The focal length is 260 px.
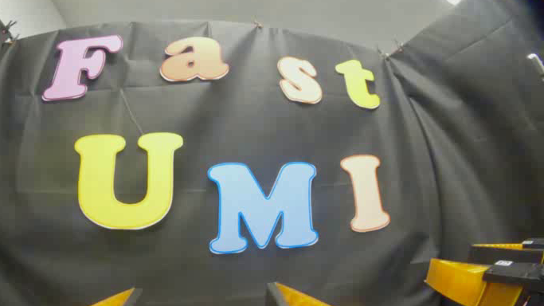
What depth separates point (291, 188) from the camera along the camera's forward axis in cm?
85.0

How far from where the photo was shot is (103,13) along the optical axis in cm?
160.1

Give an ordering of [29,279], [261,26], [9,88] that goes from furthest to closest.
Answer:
[261,26] → [9,88] → [29,279]

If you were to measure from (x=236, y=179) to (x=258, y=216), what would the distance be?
0.495 ft

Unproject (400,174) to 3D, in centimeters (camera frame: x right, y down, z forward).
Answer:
(58.9, 9.0, 104.0)

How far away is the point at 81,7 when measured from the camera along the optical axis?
1448 mm

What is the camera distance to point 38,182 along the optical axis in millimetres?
556

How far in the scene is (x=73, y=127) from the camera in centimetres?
65.7

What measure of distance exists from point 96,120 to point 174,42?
1.629 feet

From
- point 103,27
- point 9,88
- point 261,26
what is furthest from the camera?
point 261,26

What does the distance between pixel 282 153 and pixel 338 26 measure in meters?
1.951

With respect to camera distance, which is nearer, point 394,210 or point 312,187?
point 312,187

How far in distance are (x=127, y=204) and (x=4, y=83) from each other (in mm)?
837

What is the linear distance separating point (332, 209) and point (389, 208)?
11.69 inches

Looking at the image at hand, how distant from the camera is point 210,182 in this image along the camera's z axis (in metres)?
0.772

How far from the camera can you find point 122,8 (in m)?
1.622

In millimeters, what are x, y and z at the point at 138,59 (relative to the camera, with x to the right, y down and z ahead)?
(-489, -439, 840)

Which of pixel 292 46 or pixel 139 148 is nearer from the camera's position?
pixel 139 148

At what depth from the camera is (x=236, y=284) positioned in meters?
0.713

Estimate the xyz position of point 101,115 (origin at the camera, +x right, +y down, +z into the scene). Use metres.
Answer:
(-0.562, -0.164, 0.711)

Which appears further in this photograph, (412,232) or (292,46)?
(292,46)

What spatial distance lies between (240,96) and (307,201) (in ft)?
1.591

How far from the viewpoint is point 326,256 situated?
0.835 metres
